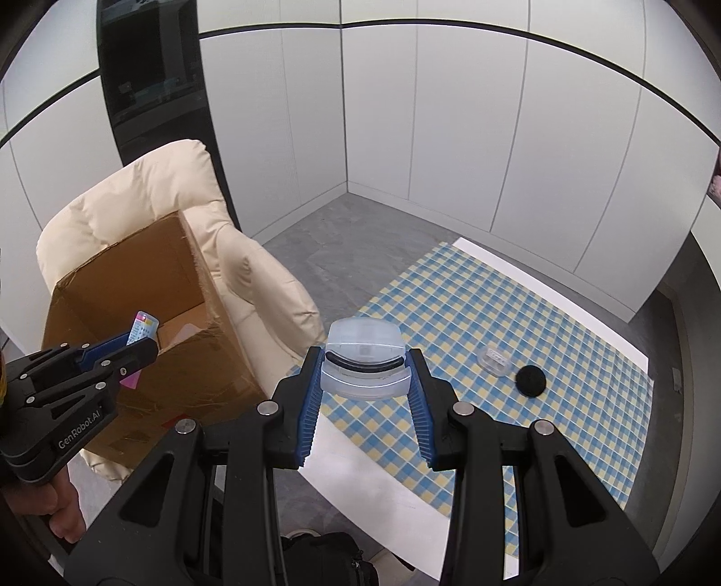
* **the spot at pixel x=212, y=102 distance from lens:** 757 millimeters
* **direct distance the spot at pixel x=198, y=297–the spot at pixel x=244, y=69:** 914 millimeters
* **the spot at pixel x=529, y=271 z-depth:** 1176 millimeters
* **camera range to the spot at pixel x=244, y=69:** 769 millimeters
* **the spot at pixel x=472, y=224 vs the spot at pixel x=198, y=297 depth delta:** 784 millimeters
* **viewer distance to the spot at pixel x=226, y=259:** 505 millimeters
